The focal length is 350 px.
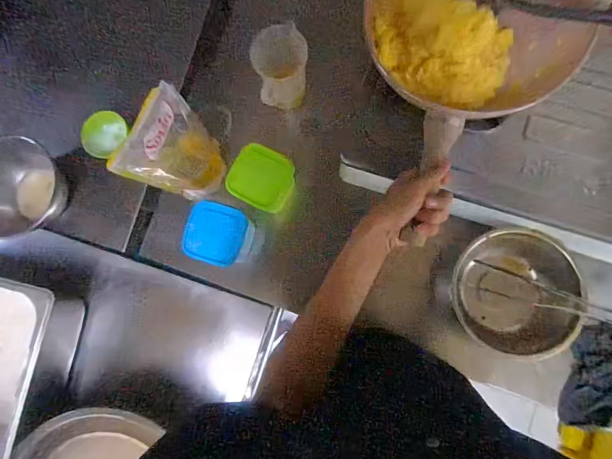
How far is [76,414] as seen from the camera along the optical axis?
2.104 feet

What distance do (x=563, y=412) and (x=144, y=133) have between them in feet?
2.591

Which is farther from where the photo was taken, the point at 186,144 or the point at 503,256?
the point at 503,256

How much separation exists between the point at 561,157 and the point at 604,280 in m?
0.337

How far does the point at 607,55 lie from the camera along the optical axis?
54.6 centimetres

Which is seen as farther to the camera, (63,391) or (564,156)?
(63,391)

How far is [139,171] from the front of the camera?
0.501 metres

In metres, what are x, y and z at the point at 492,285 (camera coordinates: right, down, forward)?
(0.339, 0.102, 0.645)

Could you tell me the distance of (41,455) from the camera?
593mm

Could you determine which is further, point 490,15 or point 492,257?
point 492,257

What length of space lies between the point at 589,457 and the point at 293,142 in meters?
1.535

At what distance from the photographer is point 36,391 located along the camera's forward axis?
64.8 cm

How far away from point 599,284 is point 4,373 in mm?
1258

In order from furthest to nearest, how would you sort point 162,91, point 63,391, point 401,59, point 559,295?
point 63,391 → point 559,295 → point 401,59 → point 162,91

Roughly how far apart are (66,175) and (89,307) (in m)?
0.265

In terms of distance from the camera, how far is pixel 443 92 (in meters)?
0.523

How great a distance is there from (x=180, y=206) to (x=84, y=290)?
253 mm

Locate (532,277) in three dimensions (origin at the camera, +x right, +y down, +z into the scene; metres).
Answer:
(0.404, 0.086, 0.632)

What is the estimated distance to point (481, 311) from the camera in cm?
64.4

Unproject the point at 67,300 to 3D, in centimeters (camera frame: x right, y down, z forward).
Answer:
(-45.6, 13.5, 67.5)

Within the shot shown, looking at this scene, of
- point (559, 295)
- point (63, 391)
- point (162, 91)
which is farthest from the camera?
point (63, 391)

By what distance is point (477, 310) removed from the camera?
644mm

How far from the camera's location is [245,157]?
60.1 centimetres
